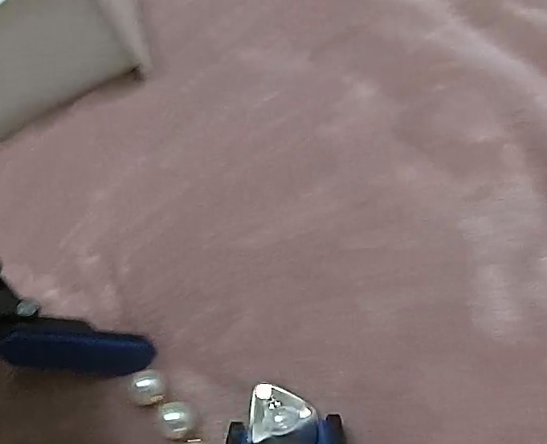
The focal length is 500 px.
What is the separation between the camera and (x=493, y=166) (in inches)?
6.72

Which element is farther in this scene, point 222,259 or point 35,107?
point 35,107

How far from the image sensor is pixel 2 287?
0.507 ft

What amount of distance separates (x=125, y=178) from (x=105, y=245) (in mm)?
40

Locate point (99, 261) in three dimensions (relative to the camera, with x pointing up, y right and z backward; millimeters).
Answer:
(-15, -73, -198)

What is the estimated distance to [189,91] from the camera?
0.263m

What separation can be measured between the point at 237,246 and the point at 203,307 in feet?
0.086

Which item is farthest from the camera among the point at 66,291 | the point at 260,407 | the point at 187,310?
the point at 66,291

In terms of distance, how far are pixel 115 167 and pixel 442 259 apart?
0.539 ft

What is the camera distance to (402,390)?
0.125 metres

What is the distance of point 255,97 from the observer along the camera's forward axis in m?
0.239

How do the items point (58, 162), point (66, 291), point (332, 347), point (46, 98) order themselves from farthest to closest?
point (46, 98) → point (58, 162) → point (66, 291) → point (332, 347)

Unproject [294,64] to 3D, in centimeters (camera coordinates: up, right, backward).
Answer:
(8.3, 1.0, -25.0)

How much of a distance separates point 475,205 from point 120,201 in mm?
151

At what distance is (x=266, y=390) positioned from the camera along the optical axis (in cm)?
12.3

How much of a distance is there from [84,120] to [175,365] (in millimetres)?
188

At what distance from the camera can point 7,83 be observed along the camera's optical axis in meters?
0.275

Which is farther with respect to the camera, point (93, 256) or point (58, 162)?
point (58, 162)

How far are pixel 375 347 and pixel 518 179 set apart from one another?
0.279ft

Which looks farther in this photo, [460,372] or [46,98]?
[46,98]

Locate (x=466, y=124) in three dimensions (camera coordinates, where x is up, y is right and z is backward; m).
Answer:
(0.042, 0.078, -0.189)

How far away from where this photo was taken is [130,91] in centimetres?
28.8

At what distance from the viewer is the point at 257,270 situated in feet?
0.551
